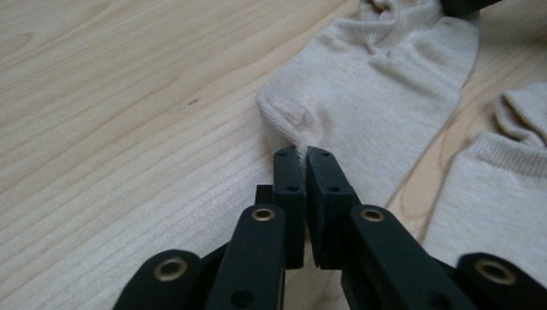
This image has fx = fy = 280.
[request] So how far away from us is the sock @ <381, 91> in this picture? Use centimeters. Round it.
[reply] 14 cm
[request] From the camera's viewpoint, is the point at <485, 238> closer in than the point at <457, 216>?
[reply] yep
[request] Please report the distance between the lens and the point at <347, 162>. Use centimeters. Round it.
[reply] 11 cm
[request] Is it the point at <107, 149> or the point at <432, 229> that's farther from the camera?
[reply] the point at <107, 149>
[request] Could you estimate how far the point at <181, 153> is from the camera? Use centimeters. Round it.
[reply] 13 cm
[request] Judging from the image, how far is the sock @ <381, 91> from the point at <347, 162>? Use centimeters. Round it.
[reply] 5 cm
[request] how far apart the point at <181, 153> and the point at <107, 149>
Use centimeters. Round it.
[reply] 4 cm
